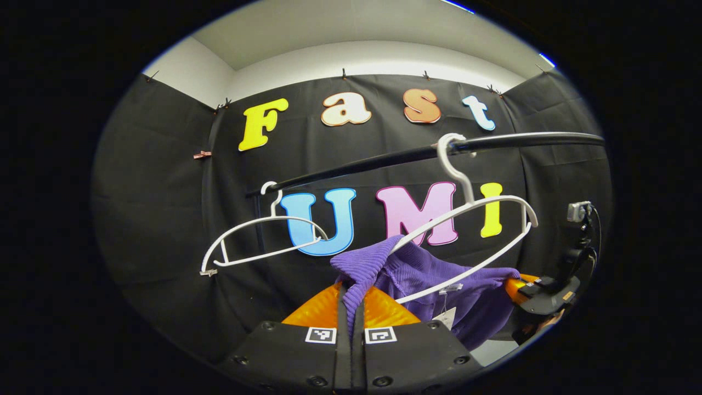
* **viewer distance to the spot at pixel (491, 140) (cm):** 13.5
* **range to the spot at pixel (379, 77) (cm):** 74.6
* **camera-to-spot at pixel (454, 111) distance (cm):** 69.7
* **the spot at pixel (375, 179) observed depth (cm):** 71.5
* **measured depth of the spot at pixel (342, 230) (cm):** 72.4
* **the spot at pixel (407, 168) z distance from camera (cm):** 70.5
